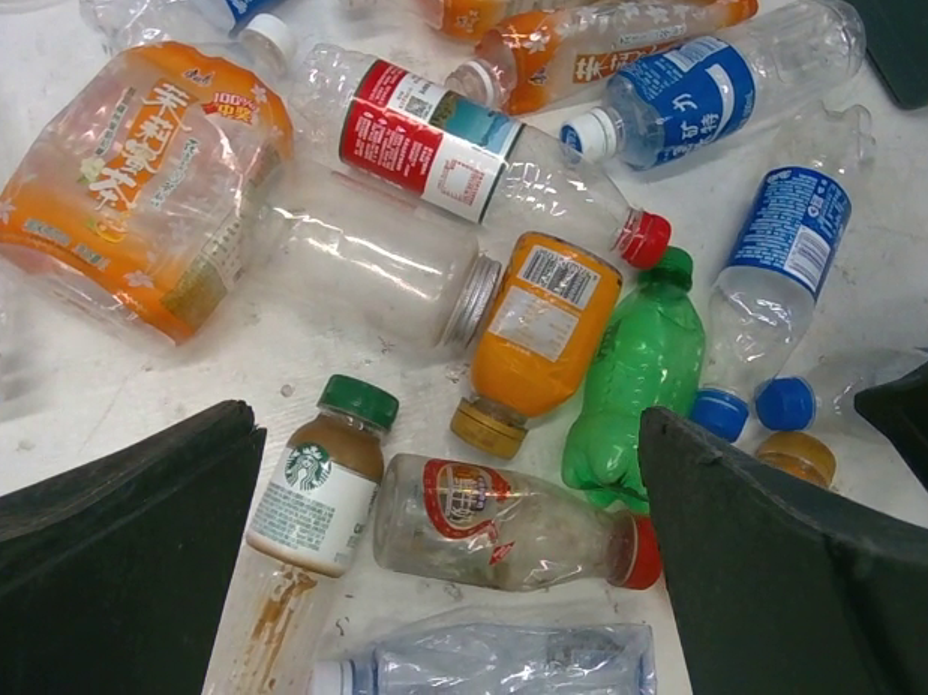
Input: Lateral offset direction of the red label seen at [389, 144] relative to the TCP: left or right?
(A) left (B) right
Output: A
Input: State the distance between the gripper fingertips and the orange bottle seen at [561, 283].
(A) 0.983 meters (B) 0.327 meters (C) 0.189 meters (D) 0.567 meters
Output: C
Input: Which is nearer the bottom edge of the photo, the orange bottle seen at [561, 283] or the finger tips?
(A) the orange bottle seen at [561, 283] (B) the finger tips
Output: B
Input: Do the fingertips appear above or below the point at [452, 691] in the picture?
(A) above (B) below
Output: A
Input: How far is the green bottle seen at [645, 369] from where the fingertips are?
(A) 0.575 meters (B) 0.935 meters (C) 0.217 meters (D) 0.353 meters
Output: C
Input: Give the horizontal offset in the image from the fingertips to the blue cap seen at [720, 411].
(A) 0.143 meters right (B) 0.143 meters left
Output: A
